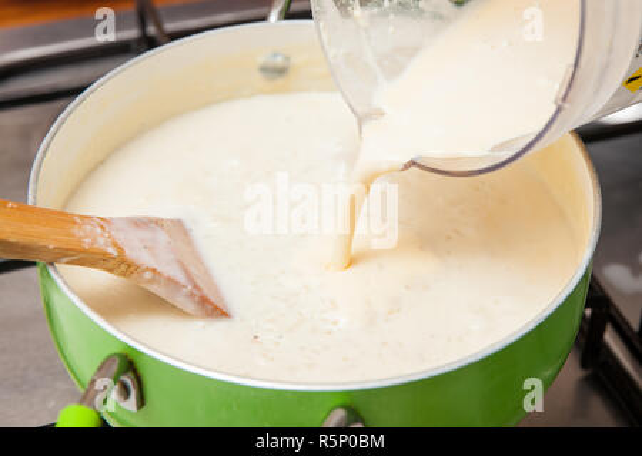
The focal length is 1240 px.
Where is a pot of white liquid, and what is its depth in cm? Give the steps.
Position in the image: (290, 311)
Opposite edges: (33, 178), (577, 328)
Size in the image = sqrt((577 - 33)**2 + (328 - 178)**2) = 564 px
Actual size ~ 25.0 cm
Depth = focal length * actual size / size in the image = 1240 * 25.0 / 564 = 55.0 cm
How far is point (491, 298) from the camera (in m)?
0.544
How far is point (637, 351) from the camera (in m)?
0.579
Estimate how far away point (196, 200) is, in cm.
59.4
